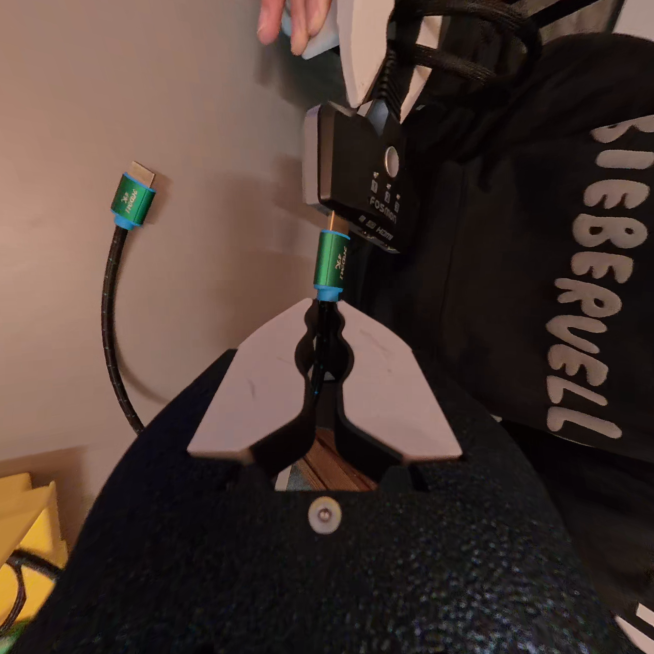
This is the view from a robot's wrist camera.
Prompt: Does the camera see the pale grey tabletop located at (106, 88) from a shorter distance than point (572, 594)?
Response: no

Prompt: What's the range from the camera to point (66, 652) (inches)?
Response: 1.4 in

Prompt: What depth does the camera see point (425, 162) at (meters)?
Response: 0.360 m

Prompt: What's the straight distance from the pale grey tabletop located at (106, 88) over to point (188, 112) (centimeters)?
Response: 4.9 cm

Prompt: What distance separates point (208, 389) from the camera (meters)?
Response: 0.079 m

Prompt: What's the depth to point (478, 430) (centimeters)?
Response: 6.8 cm

